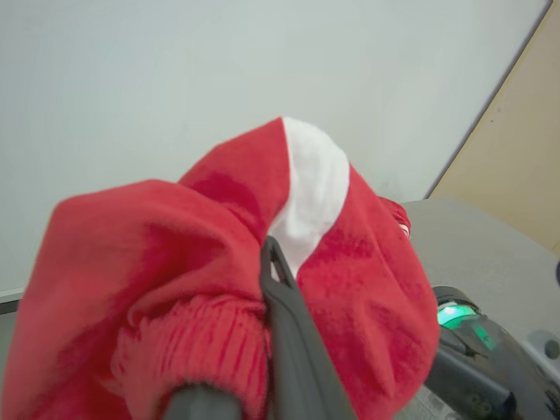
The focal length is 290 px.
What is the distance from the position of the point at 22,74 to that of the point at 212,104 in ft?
1.118

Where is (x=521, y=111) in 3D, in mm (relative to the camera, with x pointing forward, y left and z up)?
(1312, -1032, 421)

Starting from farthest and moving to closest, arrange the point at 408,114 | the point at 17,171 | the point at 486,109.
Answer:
the point at 486,109 → the point at 408,114 → the point at 17,171

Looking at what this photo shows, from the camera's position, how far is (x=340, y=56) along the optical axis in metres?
0.772

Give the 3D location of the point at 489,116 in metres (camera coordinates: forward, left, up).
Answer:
(1.453, -0.994, 0.445)

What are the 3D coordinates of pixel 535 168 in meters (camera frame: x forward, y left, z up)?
(1.213, -1.012, 0.163)

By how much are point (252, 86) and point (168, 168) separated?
0.886ft

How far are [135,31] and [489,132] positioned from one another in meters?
1.577

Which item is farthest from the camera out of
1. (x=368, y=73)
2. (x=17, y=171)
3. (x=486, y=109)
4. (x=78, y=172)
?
(x=486, y=109)

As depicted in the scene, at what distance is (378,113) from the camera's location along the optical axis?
3.307 feet

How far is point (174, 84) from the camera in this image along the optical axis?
55.5 centimetres

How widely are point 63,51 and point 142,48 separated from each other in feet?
0.412

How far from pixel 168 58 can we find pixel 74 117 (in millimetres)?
204

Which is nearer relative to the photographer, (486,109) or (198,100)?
(198,100)

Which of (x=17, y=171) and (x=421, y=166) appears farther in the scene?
(x=421, y=166)

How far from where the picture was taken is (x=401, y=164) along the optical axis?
1311 mm

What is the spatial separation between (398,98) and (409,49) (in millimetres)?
156

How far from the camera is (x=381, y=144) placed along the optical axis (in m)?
1.127

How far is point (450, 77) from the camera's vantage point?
1.150 meters

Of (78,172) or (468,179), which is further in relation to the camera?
(468,179)

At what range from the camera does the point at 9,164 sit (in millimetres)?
444

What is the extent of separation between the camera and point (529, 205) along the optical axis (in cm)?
121.9

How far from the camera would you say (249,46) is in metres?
0.609
